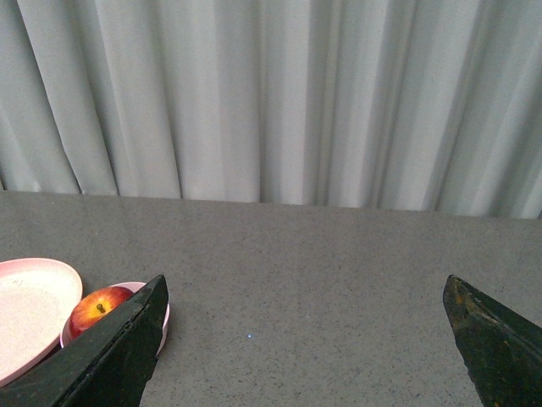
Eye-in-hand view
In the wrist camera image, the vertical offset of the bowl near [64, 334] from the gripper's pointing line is 248 mm down.
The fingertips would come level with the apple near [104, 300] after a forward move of 194 mm.
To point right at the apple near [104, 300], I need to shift 194 mm to the left and 206 mm down.
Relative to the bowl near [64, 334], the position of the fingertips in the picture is higher.
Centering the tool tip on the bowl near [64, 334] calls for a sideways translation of 245 mm to the left.
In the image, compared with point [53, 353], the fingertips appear higher.
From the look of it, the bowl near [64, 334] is 383 mm from the camera.
